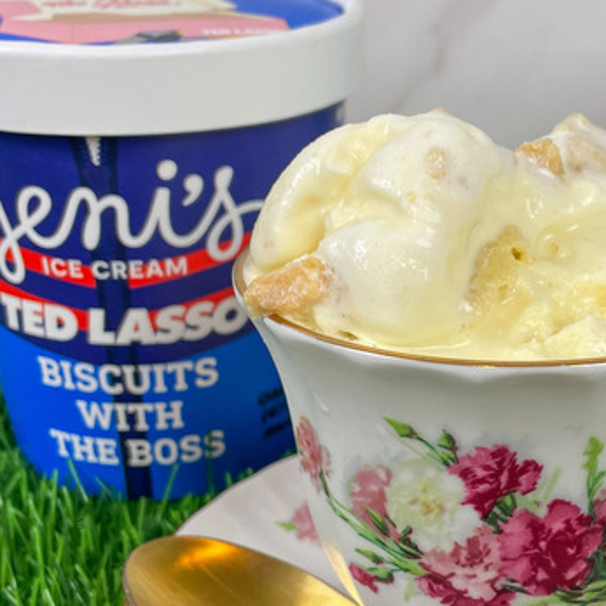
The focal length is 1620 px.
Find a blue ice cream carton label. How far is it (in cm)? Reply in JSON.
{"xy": [124, 299], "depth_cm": 31.5}
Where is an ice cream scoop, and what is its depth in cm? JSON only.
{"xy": [491, 243], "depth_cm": 24.3}
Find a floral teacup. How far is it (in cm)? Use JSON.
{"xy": [556, 479], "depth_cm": 23.9}
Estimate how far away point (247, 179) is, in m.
0.311
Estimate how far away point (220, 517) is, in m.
0.308
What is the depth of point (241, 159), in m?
0.309
